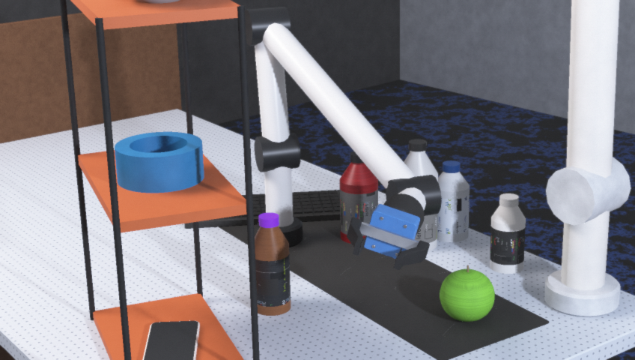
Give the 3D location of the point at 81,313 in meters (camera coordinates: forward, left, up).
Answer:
(1.695, 0.359, -0.202)

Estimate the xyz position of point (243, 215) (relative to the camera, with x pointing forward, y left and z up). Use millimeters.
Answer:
(2031, 135, -65)

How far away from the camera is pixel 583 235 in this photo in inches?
63.99

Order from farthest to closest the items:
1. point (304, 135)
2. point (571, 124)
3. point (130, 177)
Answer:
point (304, 135)
point (571, 124)
point (130, 177)

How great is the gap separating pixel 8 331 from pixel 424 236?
692mm

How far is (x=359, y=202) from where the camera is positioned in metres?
1.907

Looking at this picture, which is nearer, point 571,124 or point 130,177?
point 130,177

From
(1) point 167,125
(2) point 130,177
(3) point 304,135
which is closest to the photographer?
(2) point 130,177

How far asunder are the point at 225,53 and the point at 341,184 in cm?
374.4

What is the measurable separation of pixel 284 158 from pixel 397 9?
455.9 centimetres

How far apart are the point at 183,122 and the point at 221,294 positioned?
100.6 cm

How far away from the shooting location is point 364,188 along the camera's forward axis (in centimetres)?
190.0

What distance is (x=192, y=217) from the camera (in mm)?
1361

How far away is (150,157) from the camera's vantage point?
141.2 centimetres

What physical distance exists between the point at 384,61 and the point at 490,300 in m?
4.801

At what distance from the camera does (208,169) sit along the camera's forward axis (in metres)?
1.515

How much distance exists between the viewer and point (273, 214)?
165.5 centimetres

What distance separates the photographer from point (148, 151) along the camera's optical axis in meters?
1.503

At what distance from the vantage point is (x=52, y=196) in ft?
7.231

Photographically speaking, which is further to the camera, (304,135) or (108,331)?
(304,135)

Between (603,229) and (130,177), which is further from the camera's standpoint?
(603,229)

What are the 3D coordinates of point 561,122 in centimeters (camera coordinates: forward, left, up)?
(553.8, -121.6, 28.5)

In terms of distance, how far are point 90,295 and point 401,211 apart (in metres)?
0.486
